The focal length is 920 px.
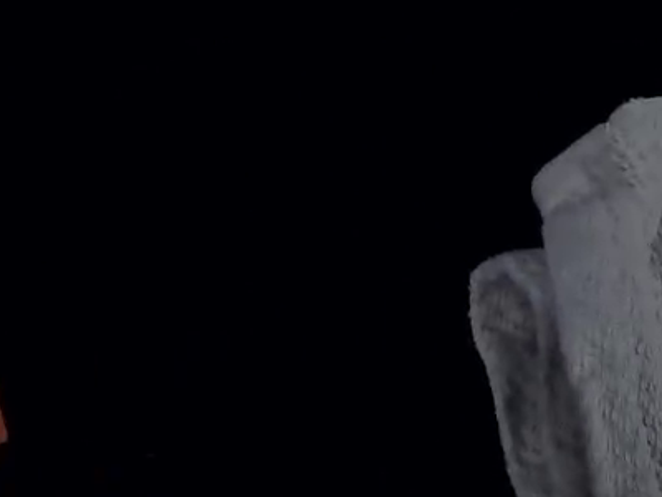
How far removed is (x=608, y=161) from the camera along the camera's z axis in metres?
0.160

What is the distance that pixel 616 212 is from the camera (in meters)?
0.154

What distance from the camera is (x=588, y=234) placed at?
0.153m

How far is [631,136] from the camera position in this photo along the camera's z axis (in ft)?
0.530

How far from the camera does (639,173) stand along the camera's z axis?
159 millimetres

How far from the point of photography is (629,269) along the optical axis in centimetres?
15.1

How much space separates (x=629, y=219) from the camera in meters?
0.154
